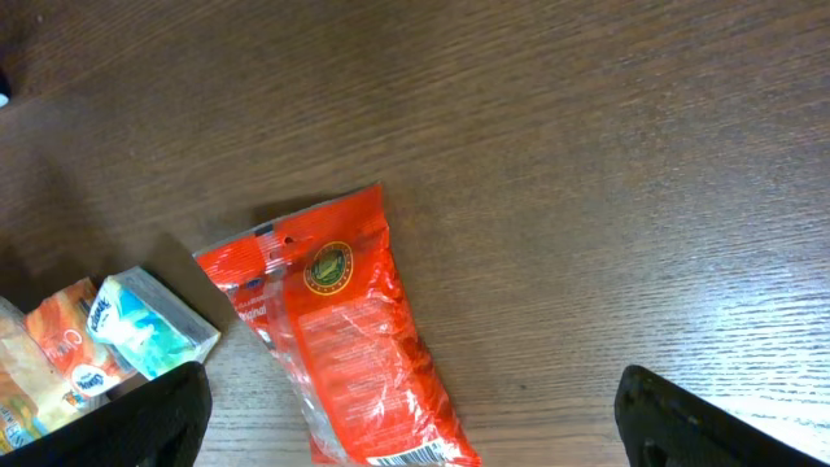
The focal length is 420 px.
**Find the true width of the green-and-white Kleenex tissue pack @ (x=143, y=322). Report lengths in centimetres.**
About 7.4 cm across.

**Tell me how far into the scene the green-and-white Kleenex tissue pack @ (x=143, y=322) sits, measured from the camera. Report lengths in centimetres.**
Estimated at 25.9 cm.

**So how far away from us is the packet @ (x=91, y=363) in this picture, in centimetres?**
Roughly 28.3 cm from the viewpoint.

